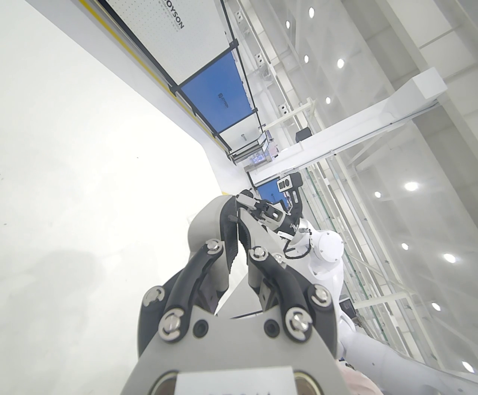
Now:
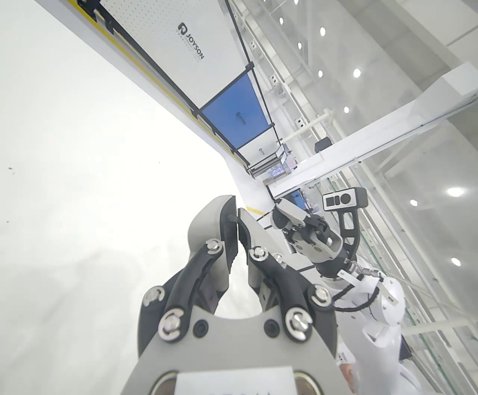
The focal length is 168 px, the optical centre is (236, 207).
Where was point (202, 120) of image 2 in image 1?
[182, 98]
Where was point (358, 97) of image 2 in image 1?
[339, 89]
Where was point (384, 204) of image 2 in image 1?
[352, 195]
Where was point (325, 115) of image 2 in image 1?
[307, 105]
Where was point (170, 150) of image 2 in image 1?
[146, 144]
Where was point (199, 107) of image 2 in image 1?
[178, 83]
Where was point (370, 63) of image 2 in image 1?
[353, 55]
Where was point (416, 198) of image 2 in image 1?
[380, 191]
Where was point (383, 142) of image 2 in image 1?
[357, 136]
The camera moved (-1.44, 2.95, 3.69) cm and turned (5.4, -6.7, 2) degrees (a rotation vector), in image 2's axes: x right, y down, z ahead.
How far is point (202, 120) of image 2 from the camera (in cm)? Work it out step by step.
Match in image 1: (182, 98)
Lens distortion: small
With the camera's turn undone = (182, 98) rotated by (-5.4, 6.7, -2) degrees = (202, 123)
Shift in y = 123 − 120 = 3 px, too small to triangulate
Depth by eye ≈ 242.9 cm
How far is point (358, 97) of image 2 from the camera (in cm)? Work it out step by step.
Match in image 1: (339, 89)
Lens distortion: small
With the camera's turn undone = (339, 89) rotated by (-5.4, 6.7, -2) degrees = (356, 99)
Shift in x = 356 − 358 = -2 px, too small to triangulate
Depth by eye ≈ 363.7 cm
